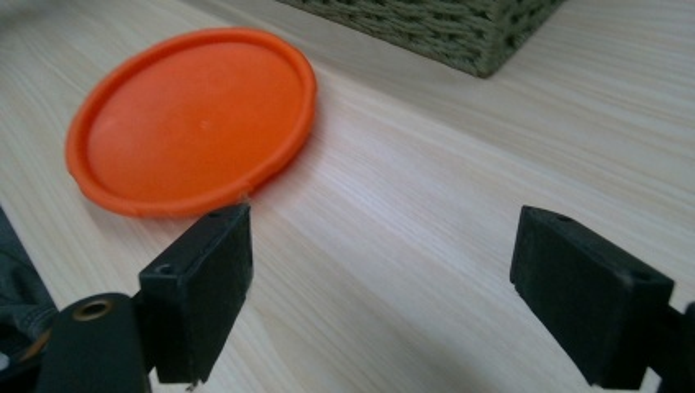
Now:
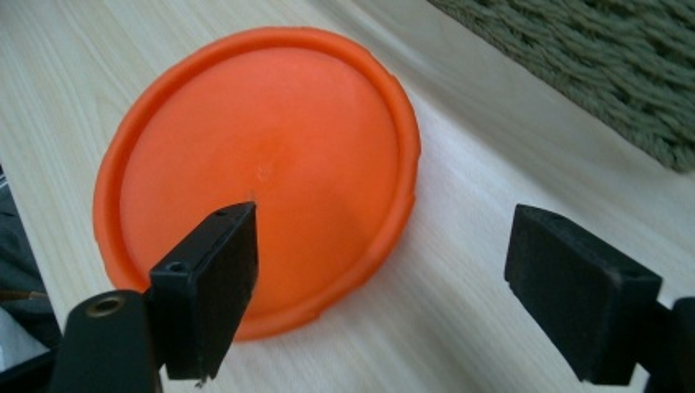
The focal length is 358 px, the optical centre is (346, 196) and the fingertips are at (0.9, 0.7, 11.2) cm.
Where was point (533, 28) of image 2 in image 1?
[379, 8]
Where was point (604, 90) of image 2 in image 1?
[427, 36]
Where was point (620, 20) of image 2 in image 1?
out of view
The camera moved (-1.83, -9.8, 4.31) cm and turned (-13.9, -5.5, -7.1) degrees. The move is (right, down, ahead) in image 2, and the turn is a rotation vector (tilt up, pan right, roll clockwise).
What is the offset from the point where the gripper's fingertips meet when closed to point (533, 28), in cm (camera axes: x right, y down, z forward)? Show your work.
Same point in image 1: (379, 8)
Lens distortion: small
Without the rotation = (379, 8) rotated by (13.9, 5.5, 7.1) degrees = (458, -117)
Parallax in y = -117 − 28 = -145 px
Pixels from centre = -117 − 196 = -313 px
Depth = (focal length × move down − pixels from centre × move ahead) / parallax = (358 × (-9.8) − (-313) × 4.31) / (-145) = (-3508.4 − (-1349.03)) / (-145) = -2159.37 / (-145) = 14.9 cm
Right of the camera ≈ 7.9 cm
Down from the camera ≈ -7.1 cm
Offset = (right, down, depth) − fingertips = (7.9, -7.1, 14.9) − (0.9, 0.7, 11.2) = (7.0, -7.8, 3.7) cm
Would the fingertips close on that exact spot? no
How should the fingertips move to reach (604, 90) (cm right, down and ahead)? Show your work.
Same point in image 1: (427, 36)
Lens distortion: small
Without the rotation = (427, 36) rotated by (13.9, 5.5, 7.1) degrees = (509, -74)
Parallax in y = -74 − 90 = -164 px
Pixels from centre = -74 − 196 = -270 px
Depth = (focal length × move down − pixels from centre × move ahead) / parallax = (358 × (-9.8) − (-270) × 4.31) / (-164) = (-3508.4 − (-1163.7)) / (-164) = -2344.7 / (-164) = 14.3 cm
Right of the camera = (x − centre x) × depth / focal length = (604 − 346) × 14.3 / 358 = 10.3 cm
Down from the camera = (y − centre y) × depth / focal length = (90 − 196) × 14.3 / 358 = -4.2 cm
Offset = (right, down, depth) − fingertips = (10.3, -4.2, 14.3) − (0.9, 0.7, 11.2) = (9.4, -4.9, 3.1) cm
Would the fingertips close on that exact spot? no
